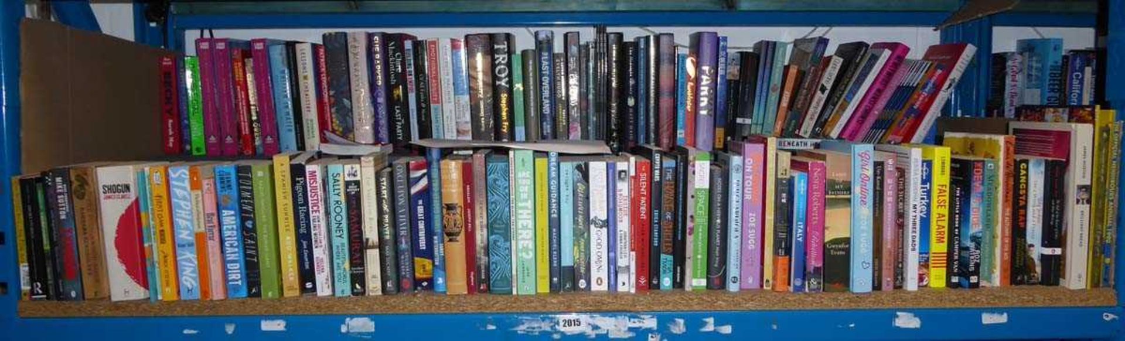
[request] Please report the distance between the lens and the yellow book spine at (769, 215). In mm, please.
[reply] 1203 mm
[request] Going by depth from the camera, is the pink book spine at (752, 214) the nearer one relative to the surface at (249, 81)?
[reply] yes
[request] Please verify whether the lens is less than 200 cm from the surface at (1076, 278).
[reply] yes
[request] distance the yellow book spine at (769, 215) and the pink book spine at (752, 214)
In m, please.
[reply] 0.024 m
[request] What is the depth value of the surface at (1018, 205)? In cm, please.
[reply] 120.8 cm
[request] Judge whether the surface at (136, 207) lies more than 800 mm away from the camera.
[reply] yes
